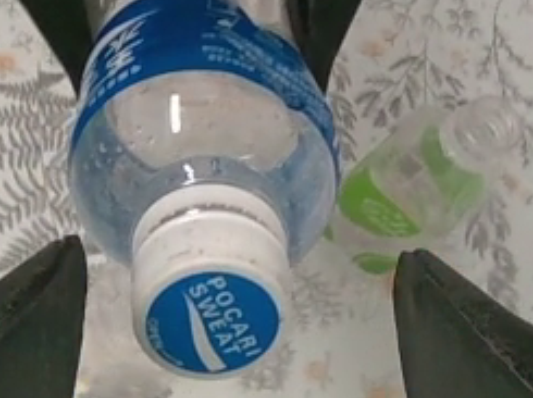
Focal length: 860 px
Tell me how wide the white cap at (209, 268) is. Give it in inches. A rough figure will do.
1 inch
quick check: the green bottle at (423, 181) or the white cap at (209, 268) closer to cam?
the white cap
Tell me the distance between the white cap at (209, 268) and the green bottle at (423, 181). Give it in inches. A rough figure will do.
11 inches
